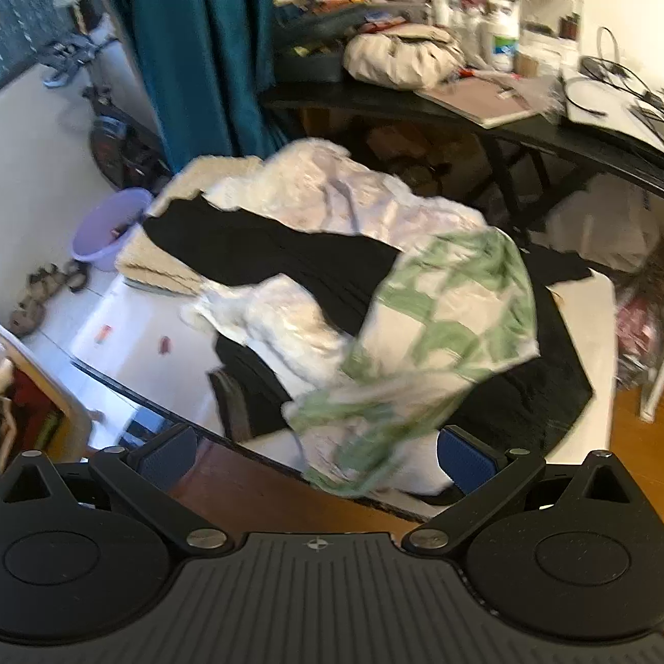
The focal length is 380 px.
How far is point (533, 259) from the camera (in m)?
0.60
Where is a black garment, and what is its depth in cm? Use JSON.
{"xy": [239, 247], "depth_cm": 61.1}
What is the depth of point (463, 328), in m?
0.47
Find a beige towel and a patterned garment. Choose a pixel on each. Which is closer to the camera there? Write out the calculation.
Beige towel: pixel (140, 261), depth ~ 63.8 cm
Patterned garment: pixel (452, 316), depth ~ 47.6 cm
Comparison: 47.6 < 63.8
Closer: patterned garment
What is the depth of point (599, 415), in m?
0.45
